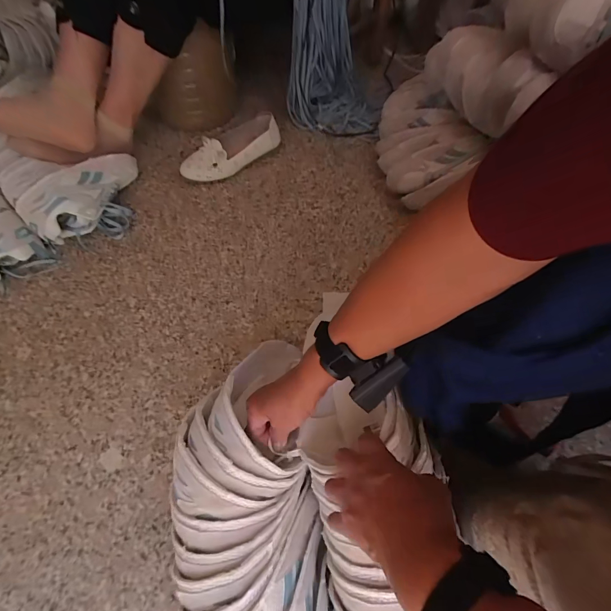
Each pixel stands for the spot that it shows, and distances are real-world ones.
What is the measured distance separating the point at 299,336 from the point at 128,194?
49.1 centimetres

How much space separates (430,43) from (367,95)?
294mm

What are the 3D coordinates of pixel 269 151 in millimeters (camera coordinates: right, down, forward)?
(-82, -352, 817)

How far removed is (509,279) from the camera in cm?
26.8

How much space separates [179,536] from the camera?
395 mm

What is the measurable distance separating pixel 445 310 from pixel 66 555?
1.882 ft

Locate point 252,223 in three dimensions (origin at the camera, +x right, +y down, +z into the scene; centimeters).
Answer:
(-11.1, -17.4, 75.2)

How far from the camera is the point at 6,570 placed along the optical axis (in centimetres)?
46.5

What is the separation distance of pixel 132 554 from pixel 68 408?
24.0cm

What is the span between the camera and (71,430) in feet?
1.803

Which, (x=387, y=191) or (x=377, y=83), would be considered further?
(x=377, y=83)

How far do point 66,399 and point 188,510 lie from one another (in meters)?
0.325

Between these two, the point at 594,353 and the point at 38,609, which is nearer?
the point at 594,353

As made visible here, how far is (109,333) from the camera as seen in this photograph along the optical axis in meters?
0.626

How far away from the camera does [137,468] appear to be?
0.529m

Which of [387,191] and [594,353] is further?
[387,191]

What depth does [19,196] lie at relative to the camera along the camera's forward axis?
0.633m

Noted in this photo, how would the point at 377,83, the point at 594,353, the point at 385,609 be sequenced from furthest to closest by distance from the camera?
1. the point at 377,83
2. the point at 385,609
3. the point at 594,353

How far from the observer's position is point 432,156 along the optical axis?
2.291ft

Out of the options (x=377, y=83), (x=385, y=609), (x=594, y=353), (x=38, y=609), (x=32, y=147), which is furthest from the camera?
(x=377, y=83)

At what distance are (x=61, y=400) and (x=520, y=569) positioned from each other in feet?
2.090

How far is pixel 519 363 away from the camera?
0.883 ft

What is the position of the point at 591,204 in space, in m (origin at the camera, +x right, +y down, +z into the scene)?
(0.173, -0.061, 0.217)
